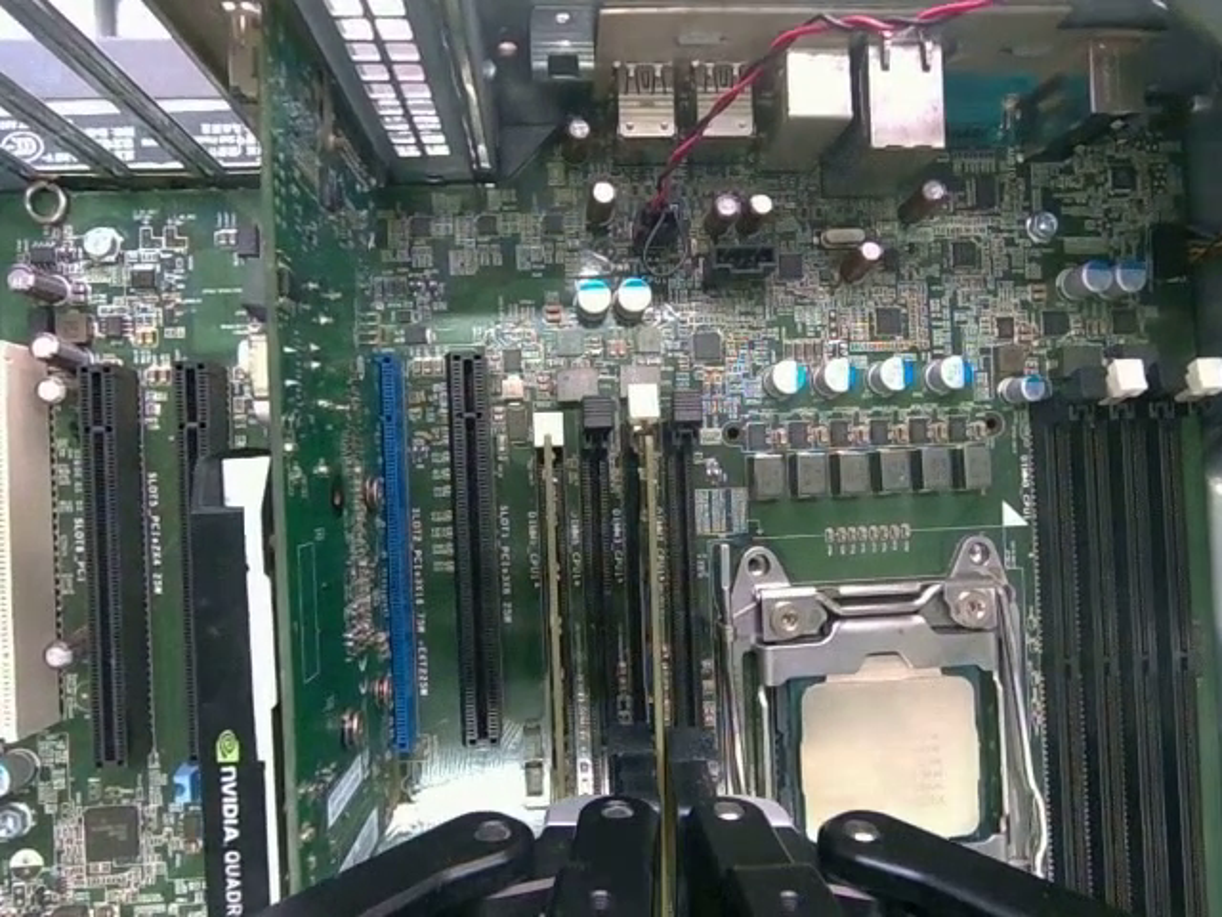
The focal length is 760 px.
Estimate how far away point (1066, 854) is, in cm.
18.6
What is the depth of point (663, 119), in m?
0.170
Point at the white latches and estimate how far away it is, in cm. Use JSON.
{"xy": [642, 402], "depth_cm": 16.5}
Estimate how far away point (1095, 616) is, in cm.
18.9
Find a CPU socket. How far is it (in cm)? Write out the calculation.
Position in the image: (896, 725)
Edges: (723, 713), (1028, 704)
Span in the image = sqrt((1028 - 723)^2 + (713 - 704)^2) = 305 px
Actual span ≈ 7.7 cm
Depth = focal length * actual span / span in the image = 760 * 7.7 / 305 = 19.2 cm
